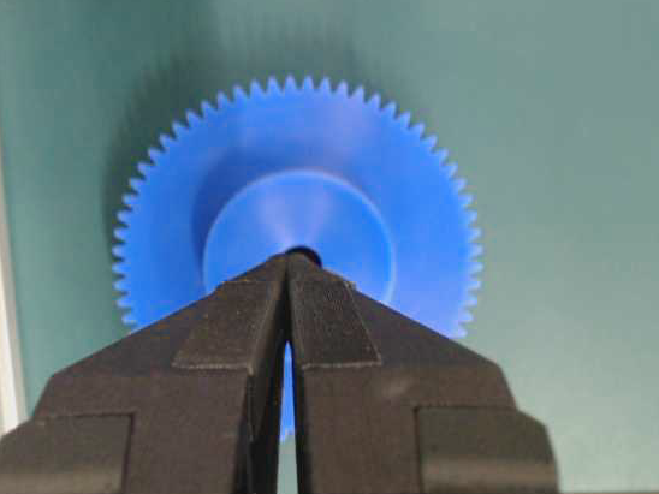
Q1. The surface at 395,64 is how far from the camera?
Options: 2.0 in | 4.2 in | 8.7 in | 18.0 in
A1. 8.7 in

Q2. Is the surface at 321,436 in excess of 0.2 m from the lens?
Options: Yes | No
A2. No

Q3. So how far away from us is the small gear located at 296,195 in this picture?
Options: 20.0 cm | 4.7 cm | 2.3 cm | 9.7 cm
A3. 20.0 cm

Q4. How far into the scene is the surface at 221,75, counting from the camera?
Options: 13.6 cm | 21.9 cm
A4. 21.9 cm

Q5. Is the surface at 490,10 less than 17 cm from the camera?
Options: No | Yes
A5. No

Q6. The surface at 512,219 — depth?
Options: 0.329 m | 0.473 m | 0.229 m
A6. 0.229 m

